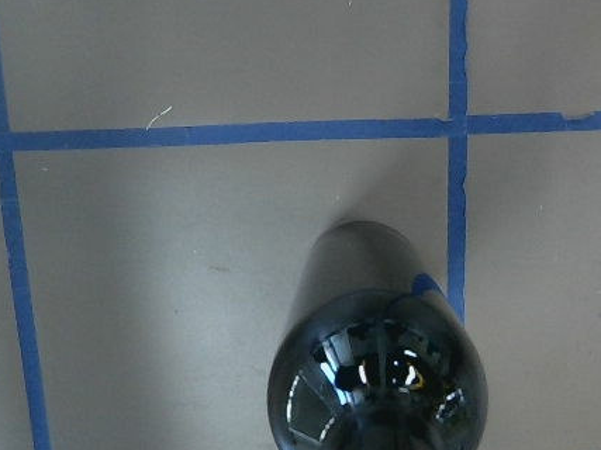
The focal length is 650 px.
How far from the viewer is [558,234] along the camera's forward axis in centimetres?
34.4

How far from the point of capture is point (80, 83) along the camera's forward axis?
1.145ft

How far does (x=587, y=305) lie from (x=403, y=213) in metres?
0.116

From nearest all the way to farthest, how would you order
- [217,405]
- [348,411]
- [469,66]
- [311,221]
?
1. [348,411]
2. [469,66]
3. [311,221]
4. [217,405]

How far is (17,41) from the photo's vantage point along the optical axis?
347 mm

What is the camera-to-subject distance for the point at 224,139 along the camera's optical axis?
348 millimetres

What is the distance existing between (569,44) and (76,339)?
311 mm

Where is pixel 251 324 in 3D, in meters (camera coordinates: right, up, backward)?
(-0.027, -0.056, -0.367)

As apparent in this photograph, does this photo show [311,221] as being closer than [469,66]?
No

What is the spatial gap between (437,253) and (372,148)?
6.8cm

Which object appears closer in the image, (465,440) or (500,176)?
(465,440)

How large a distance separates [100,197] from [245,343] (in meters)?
0.112

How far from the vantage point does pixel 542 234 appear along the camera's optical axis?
34.5cm

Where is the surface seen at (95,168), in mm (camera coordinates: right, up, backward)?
(-109, 30, -357)

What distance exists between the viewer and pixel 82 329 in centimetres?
37.5

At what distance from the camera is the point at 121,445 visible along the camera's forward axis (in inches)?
15.26

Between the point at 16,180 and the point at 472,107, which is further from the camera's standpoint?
the point at 16,180

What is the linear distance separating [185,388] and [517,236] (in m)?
0.206

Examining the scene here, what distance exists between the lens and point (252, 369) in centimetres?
37.2

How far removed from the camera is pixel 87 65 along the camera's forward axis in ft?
1.138

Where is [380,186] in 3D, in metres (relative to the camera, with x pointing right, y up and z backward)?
(0.043, 0.021, -0.347)

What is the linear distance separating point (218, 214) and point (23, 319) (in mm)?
128

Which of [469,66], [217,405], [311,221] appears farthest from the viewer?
[217,405]
